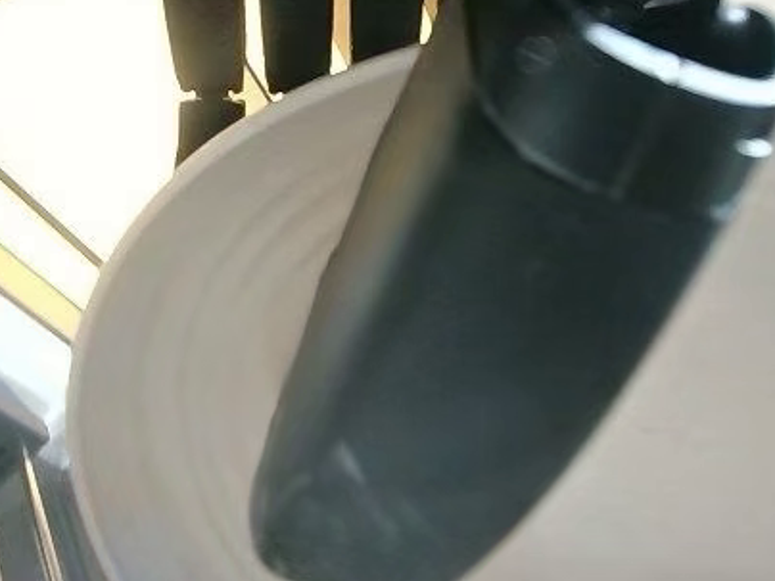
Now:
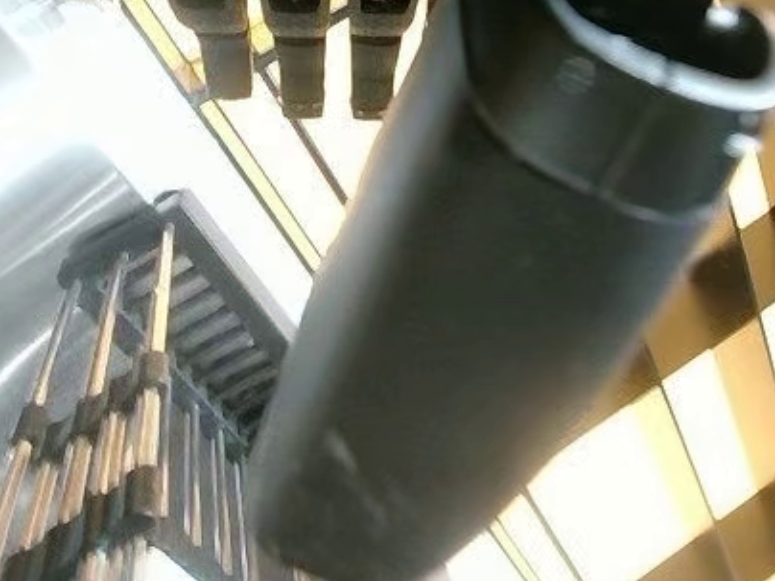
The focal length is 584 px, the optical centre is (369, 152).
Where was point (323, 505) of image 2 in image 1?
on the gripper
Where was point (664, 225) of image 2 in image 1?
on the gripper
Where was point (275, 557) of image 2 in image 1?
on the gripper
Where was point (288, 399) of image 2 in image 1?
on the gripper
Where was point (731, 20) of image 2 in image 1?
on the gripper
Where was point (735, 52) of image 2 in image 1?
on the gripper
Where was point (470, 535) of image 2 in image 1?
on the gripper
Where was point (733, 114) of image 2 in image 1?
on the gripper
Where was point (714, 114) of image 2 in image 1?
on the gripper
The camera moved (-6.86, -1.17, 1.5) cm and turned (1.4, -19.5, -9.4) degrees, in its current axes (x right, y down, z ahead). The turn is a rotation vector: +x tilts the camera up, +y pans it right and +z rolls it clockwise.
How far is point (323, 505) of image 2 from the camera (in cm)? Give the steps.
In image 1: it moves with the camera, so can't triangulate
Depth ≈ 7.0 cm
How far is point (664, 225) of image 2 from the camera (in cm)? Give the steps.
In image 1: it moves with the camera, so can't triangulate
Depth ≈ 5.2 cm
